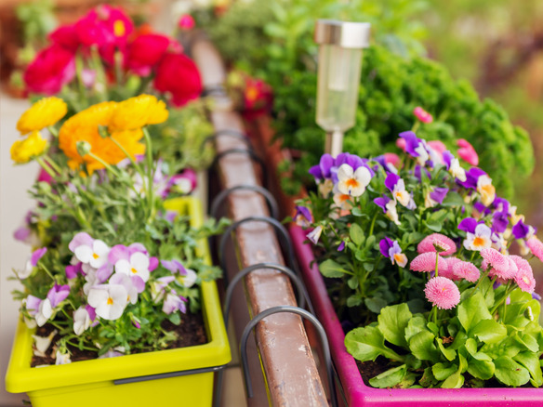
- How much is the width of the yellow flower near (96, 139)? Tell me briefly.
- Around 77 mm across.
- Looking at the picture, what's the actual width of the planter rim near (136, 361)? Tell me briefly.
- About 183 mm across.
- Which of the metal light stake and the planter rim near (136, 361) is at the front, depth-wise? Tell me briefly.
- The planter rim, it seems.
